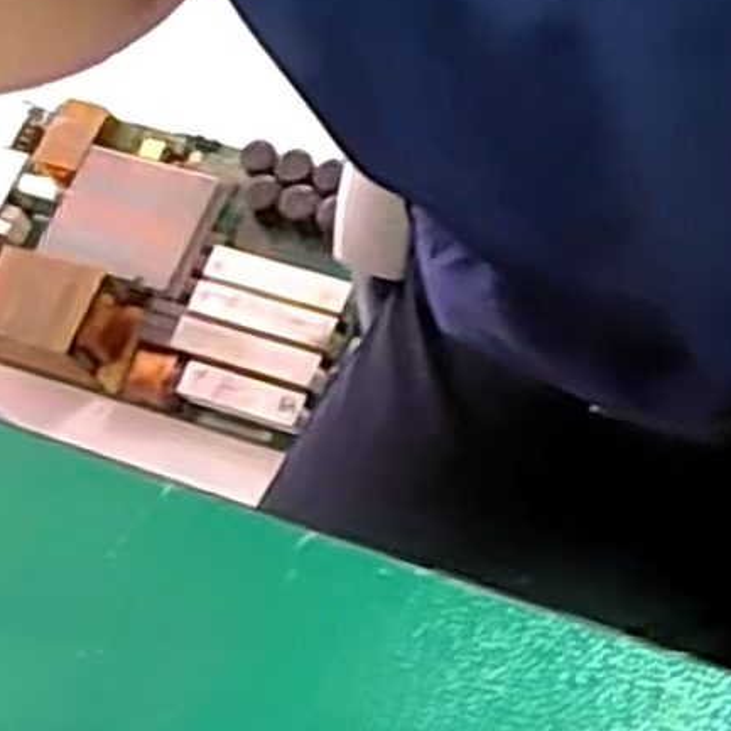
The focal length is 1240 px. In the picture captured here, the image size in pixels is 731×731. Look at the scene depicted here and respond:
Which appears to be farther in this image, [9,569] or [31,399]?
[31,399]

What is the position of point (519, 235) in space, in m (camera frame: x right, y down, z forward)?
(0.042, -0.036, 0.339)

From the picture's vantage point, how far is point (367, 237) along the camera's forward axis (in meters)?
0.532

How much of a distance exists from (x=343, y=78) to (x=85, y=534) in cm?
12.2

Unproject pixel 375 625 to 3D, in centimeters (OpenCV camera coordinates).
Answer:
(0.3, 5.3, 26.5)

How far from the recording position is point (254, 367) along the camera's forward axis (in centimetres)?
90.0

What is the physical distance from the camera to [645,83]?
0.241m

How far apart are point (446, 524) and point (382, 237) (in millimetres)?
137

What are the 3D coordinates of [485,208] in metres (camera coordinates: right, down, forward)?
(0.033, -0.043, 0.334)

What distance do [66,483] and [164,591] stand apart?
0.114 feet

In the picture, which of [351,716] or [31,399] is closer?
[351,716]

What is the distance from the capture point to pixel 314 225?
3.104 feet

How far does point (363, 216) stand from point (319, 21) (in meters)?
0.237

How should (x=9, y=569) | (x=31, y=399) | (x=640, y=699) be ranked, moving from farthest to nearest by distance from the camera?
(x=31, y=399) → (x=9, y=569) → (x=640, y=699)

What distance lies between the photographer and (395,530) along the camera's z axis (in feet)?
1.500

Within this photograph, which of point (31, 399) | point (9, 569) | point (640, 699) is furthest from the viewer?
point (31, 399)

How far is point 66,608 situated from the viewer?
0.282 meters

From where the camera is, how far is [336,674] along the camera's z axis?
0.264 metres

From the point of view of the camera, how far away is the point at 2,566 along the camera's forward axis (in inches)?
11.32

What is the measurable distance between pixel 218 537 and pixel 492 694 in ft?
0.223

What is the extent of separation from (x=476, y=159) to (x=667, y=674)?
5.19 inches

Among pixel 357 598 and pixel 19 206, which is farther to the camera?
pixel 19 206

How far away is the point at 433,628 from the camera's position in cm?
26.2
